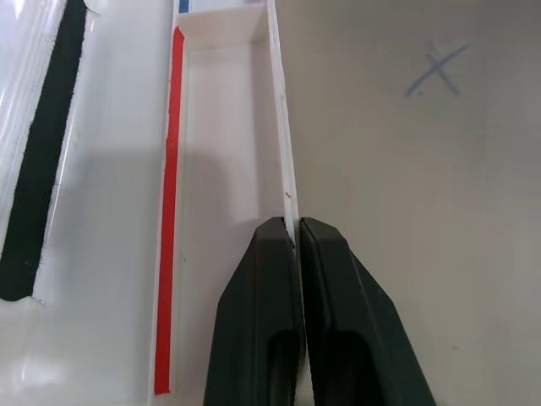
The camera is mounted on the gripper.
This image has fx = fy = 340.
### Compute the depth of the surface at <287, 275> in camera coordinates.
about 6.8 cm

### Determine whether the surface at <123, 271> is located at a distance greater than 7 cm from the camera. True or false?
true

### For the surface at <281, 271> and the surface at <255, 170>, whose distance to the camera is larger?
the surface at <255, 170>

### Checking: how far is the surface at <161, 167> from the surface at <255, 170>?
about 3.3 cm

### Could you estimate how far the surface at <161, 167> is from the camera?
about 11.7 cm

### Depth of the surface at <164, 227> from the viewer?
about 10.8 cm

